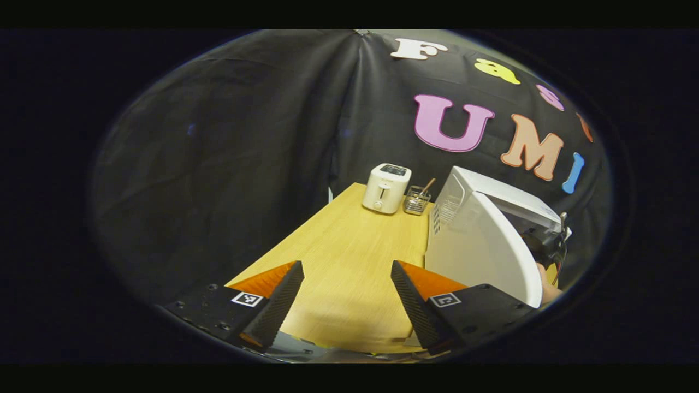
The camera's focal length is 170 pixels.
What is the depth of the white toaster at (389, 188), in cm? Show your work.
Physical span ≈ 11.8 cm
Opposite edges: (367, 181), (403, 193)
Span in the image = sqrt((403 - 367)^2 + (193 - 181)^2) = 38 px
Depth = focal length * physical span / span in the image = 170 * 11.8 / 38 = 52.8 cm
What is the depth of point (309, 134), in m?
0.585
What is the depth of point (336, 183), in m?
0.802
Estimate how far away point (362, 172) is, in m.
0.744
